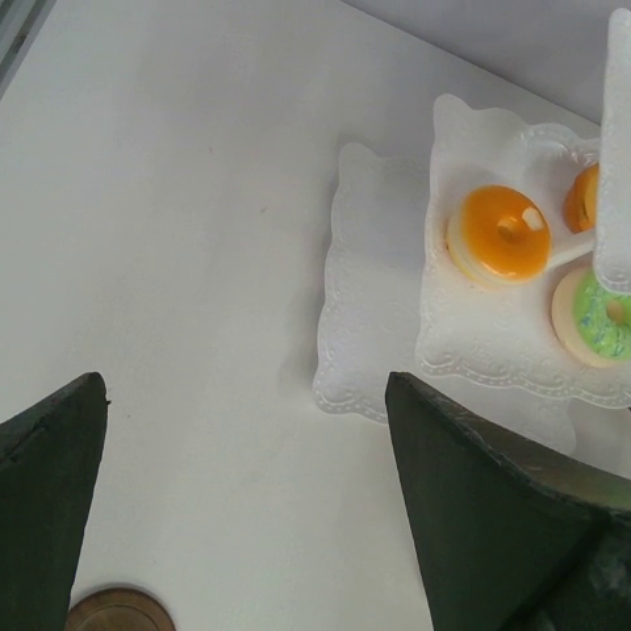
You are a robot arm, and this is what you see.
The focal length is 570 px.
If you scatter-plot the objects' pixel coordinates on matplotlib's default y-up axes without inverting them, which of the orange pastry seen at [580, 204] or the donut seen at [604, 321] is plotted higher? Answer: the donut
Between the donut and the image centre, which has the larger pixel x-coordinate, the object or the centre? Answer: the object
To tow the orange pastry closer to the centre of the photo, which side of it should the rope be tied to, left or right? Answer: left
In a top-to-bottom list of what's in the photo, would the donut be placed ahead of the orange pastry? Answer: no
